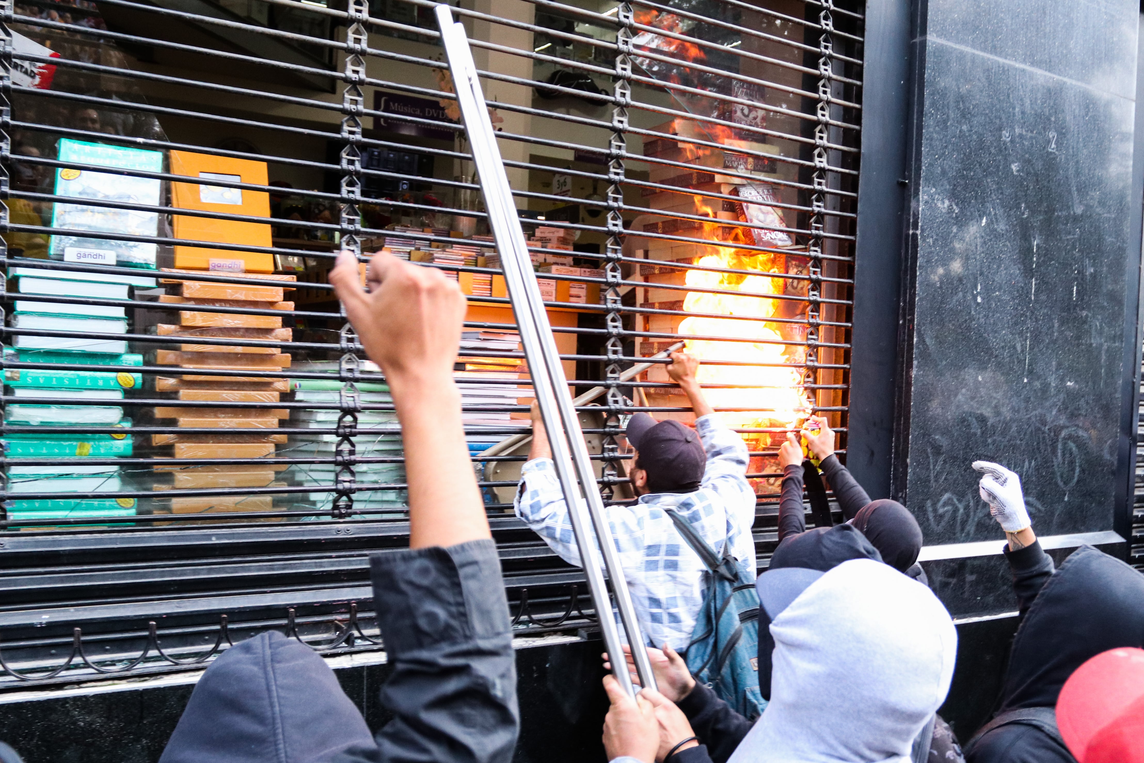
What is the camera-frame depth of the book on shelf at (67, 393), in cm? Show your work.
Opposite edges: (13, 392), (123, 395)
Physical size across the view ≈ 36.7 cm
Apparent size = √((123 - 13)² + (395 - 392)²) = 110 px
Focal length ≈ 890 px
Distance = focal length × physical size / apparent size = 890 × 36.7 / 110 = 296.9 cm
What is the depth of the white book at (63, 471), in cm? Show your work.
Opposite edges: (7, 472), (120, 470)
Physical size across the view ≈ 38.1 cm
Apparent size = √((120 - 7)² + (472 - 470)²) = 113 px
Distance = focal length × physical size / apparent size = 890 × 38.1 / 113 = 300.1 cm
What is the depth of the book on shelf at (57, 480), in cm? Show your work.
Opposite edges: (9, 479), (120, 479)
Physical size across the view ≈ 37.9 cm
Apparent size = 120 - 9 = 111 px
Distance = focal length × physical size / apparent size = 890 × 37.9 / 111 = 303.9 cm
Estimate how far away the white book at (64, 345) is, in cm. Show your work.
Opposite edges: (14, 341), (127, 348)
Physical size across the view ≈ 37.3 cm
Apparent size = √((127 - 14)² + (348 - 341)²) = 113 px
Distance = focal length × physical size / apparent size = 890 × 37.3 / 113 = 293.8 cm
